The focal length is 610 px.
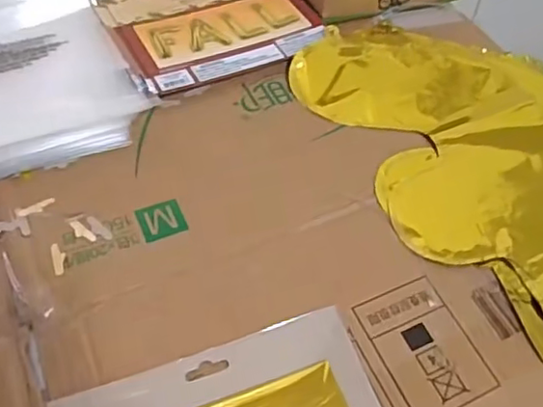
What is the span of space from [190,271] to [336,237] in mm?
112

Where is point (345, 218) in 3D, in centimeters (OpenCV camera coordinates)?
(5.9, 1.1, 47.8)

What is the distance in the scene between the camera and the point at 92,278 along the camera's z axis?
443 millimetres

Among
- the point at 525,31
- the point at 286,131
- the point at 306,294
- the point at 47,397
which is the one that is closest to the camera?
the point at 47,397

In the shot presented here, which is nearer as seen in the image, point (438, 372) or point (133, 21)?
point (438, 372)

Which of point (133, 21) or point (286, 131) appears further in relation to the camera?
point (133, 21)

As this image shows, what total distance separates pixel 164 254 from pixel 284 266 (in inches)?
3.52

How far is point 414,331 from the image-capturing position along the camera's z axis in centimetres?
43.2

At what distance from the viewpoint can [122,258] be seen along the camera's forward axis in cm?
45.3

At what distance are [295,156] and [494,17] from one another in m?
1.191

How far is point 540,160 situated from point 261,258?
10.34 inches

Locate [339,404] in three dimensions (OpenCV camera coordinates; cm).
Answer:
(4.4, 12.6, 39.4)

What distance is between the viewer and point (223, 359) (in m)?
0.410

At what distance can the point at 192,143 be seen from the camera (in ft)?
1.734

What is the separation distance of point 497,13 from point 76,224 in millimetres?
1337

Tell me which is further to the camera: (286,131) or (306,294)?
(286,131)

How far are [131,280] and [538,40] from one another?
1346 millimetres

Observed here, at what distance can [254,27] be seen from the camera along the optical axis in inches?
24.49

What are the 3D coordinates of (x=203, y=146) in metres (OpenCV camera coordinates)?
(-0.058, -0.050, 0.526)

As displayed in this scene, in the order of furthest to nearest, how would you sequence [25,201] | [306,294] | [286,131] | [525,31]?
[525,31] > [286,131] > [25,201] > [306,294]

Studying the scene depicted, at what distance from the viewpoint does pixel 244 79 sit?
58.2cm

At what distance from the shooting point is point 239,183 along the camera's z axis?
501 millimetres

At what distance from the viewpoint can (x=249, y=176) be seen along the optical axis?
1.661 feet
